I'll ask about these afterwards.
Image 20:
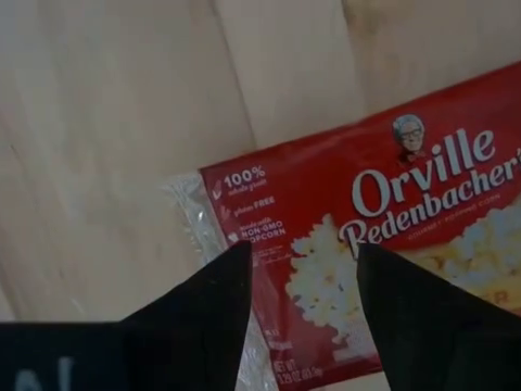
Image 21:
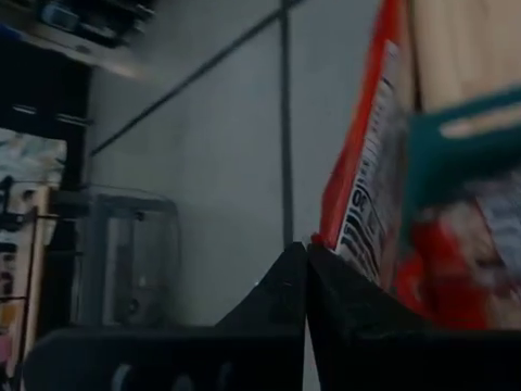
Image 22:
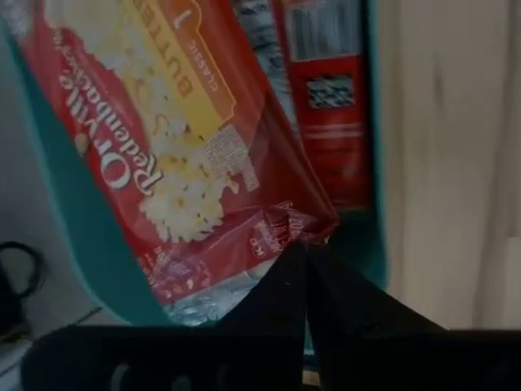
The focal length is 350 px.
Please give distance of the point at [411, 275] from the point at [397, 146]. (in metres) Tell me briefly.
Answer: It comes to 0.100 m.
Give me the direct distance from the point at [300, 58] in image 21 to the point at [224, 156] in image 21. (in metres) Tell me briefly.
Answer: ~0.768 m
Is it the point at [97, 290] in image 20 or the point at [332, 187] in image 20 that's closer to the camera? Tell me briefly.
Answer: The nearer one is the point at [332, 187] in image 20.
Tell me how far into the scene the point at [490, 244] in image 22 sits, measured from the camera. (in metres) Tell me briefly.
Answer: 0.237 m or so.
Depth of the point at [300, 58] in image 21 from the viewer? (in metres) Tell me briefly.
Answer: Close to 1.805 m.
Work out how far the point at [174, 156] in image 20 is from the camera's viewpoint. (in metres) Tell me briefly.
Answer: About 0.161 m.
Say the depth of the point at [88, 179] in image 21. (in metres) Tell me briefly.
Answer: Roughly 4.461 m.
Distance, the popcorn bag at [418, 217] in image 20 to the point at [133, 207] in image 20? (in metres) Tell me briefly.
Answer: 0.126 m or so.
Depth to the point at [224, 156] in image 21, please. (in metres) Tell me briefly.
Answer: Roughly 2.232 m from the viewpoint.
